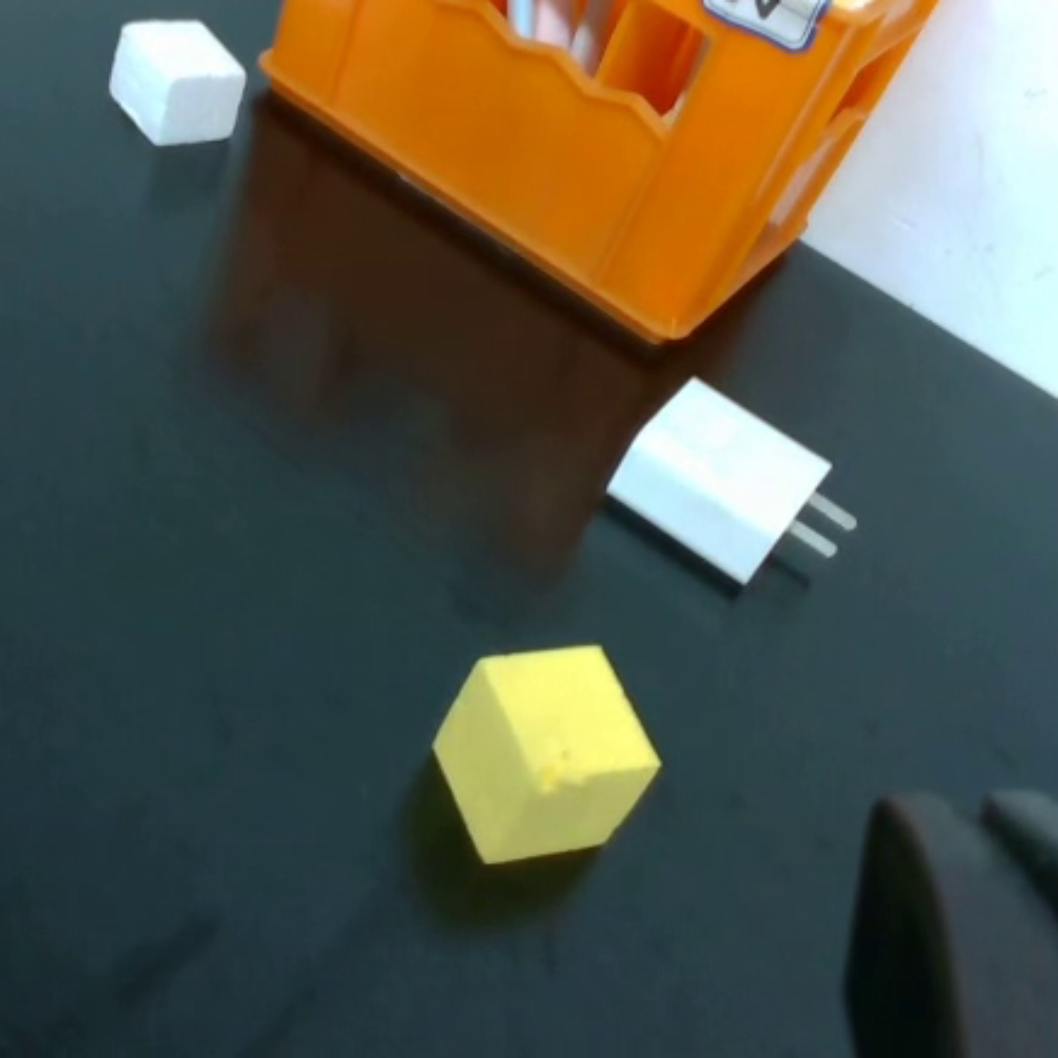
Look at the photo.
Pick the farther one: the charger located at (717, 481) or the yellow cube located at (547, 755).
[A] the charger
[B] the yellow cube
A
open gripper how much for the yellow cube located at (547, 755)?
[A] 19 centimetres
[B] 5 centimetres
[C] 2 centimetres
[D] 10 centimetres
B
